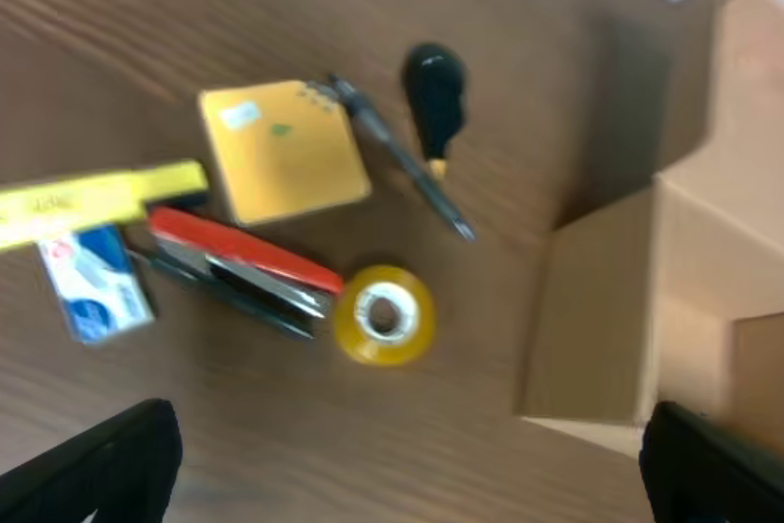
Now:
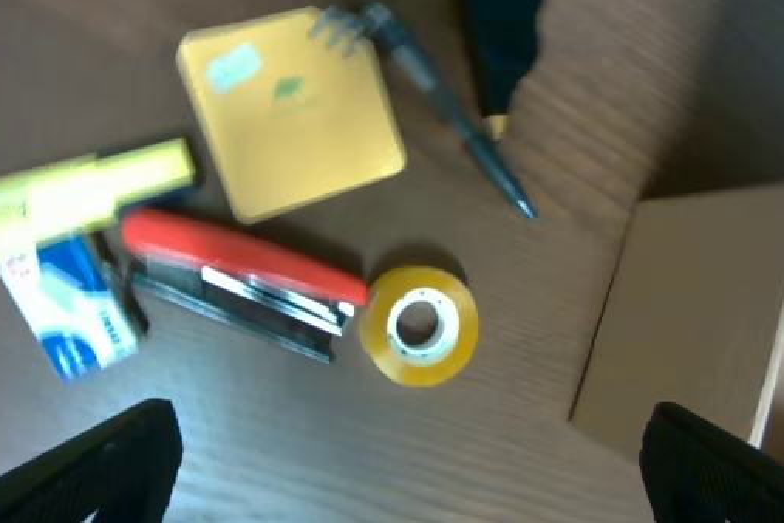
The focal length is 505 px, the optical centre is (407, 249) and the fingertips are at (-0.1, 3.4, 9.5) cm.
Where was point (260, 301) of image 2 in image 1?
[258, 284]
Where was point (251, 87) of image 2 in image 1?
[252, 129]
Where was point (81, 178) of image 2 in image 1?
[117, 180]
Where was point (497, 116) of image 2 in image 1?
[437, 161]
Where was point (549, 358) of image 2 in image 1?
[493, 358]
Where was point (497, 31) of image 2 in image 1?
[433, 102]
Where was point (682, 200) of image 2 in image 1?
[580, 220]
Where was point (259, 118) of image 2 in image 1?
[257, 150]
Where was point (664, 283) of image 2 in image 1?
[574, 279]
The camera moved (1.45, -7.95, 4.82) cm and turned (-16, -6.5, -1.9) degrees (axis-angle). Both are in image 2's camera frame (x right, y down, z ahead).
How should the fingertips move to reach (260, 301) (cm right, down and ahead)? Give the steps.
Same point in image 1: (258, 284)
Lens distortion: small
With the camera's turn undone = (258, 284) rotated by (16, 6.5, 1.9) degrees = (318, 138)
Parallax in y = 138 - 301 = -163 px
Pixels from centre = 138 - 249 = -111 px
Depth = (focal length * move down - pixels from centre * move ahead) / parallax = (505 * (-7.95) - (-111) * 4.82) / (-163) = (-4014.75 - (-535.02)) / (-163) = -3479.73 / (-163) = 21.3 cm
Right of the camera = (x - centre x) * depth / focal length = (260 - 407) * 21.3 / 505 = -6.2 cm
Down from the camera = (y - centre y) * depth / focal length = (301 - 249) * 21.3 / 505 = 2.2 cm
From the fingertips = (right, down, depth) - fingertips = (-6.2, 2.2, 21.3) - (-0.1, 3.4, 9.5) = (-6.1, -1.2, 11.8) cm
Between the fingers? no
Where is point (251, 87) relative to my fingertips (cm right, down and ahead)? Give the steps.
Same point in image 1: (252, 129)
Lens distortion: small
With the camera's turn undone = (252, 129) rotated by (16, 6.5, 1.9) degrees = (306, -34)
Parallax in y = -34 - 87 = -121 px
Pixels from centre = -34 - 249 = -283 px
Depth = (focal length * move down - pixels from centre * move ahead) / parallax = (505 * (-7.95) - (-283) * 4.82) / (-121) = (-4014.75 - (-1364.06)) / (-121) = -2650.69 / (-121) = 21.9 cm
Right of the camera = (x - centre x) * depth / focal length = (251 - 407) * 21.9 / 505 = -6.8 cm
Down from the camera = (y - centre y) * depth / focal length = (87 - 249) * 21.9 / 505 = -7.0 cm
From the fingertips = (right, down, depth) - fingertips = (-6.8, -7.0, 21.9) - (-0.1, 3.4, 9.5) = (-6.7, -10.4, 12.4) cm
Between the fingers? no
